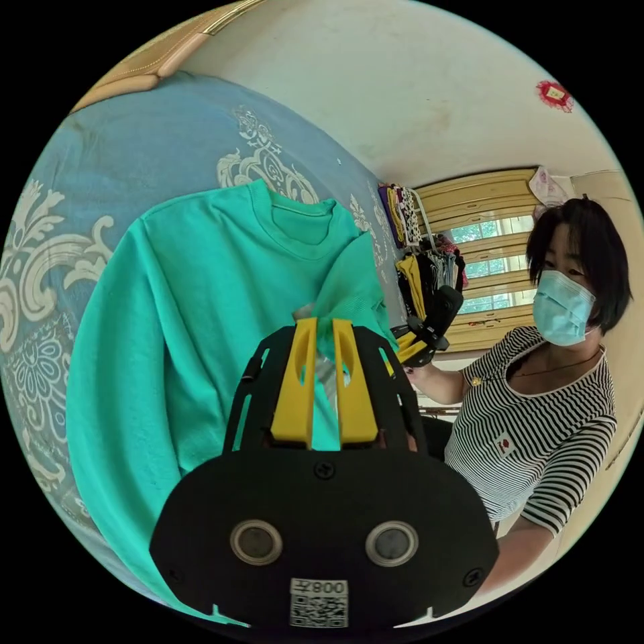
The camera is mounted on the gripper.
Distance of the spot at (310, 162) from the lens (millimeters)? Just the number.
401
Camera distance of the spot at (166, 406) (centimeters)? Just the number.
12.2
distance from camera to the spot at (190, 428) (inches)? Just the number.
5.3
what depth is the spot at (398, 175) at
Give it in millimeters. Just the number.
1273
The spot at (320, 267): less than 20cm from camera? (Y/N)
N.
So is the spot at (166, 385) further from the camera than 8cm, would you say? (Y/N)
Y.
